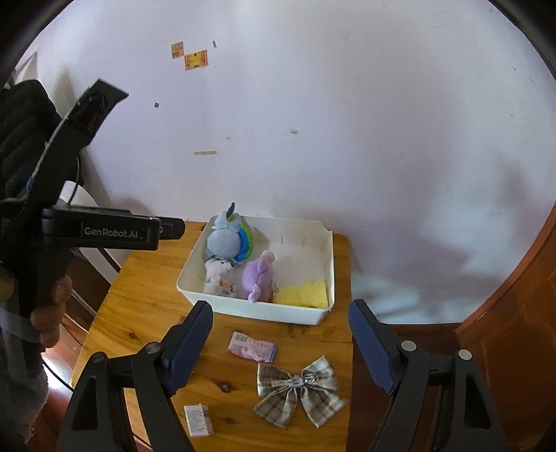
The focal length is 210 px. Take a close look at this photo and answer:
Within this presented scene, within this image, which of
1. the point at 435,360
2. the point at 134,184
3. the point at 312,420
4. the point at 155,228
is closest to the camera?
the point at 435,360

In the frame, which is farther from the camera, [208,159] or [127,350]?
[208,159]

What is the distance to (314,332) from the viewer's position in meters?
0.403

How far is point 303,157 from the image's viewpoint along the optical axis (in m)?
0.468

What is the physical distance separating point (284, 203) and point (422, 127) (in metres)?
0.403

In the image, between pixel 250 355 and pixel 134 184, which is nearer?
pixel 250 355

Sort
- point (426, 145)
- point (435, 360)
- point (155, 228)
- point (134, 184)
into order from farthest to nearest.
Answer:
point (134, 184) > point (426, 145) > point (155, 228) > point (435, 360)

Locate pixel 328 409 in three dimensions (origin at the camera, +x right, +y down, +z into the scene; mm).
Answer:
(84, 293, 279)

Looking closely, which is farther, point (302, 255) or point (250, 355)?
point (302, 255)

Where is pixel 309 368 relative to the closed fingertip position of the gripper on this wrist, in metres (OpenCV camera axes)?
(0.052, 0.191, 0.201)

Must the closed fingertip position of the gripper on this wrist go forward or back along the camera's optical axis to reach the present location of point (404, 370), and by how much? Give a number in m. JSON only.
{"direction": "back", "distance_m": 0.071}

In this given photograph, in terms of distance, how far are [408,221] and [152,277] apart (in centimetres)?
70.2

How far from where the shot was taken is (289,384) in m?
0.309

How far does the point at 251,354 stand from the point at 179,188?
18.37 inches

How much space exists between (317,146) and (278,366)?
1.521ft

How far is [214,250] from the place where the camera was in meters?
0.472

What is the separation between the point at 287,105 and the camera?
0.391 m

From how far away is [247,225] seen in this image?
0.542 m

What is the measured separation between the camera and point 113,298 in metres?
0.412

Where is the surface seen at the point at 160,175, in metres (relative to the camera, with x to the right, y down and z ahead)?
(-0.333, -0.183, 0.513)

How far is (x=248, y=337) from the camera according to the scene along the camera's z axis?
0.374 metres

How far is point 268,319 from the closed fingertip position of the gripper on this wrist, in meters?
0.308

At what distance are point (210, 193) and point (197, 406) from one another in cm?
51.1

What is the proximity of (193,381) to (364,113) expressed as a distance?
63.5 centimetres

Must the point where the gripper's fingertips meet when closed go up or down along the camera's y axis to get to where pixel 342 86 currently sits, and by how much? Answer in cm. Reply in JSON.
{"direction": "up", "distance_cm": 35.0}

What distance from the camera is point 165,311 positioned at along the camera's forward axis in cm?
42.6

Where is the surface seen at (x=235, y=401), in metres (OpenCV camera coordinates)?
(-0.081, 0.290, 0.301)
